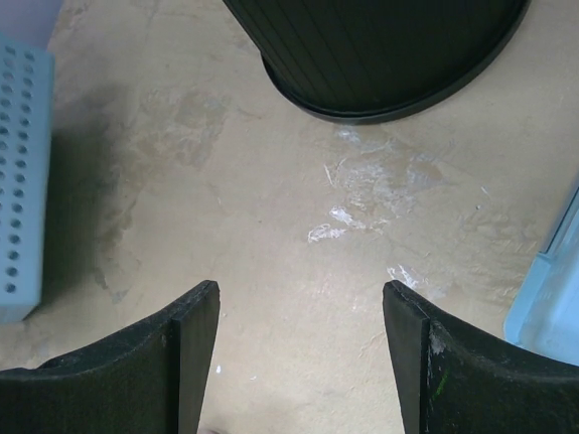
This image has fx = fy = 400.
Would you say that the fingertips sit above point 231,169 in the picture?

no

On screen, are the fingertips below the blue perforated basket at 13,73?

yes

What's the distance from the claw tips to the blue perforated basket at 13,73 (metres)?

0.416 m

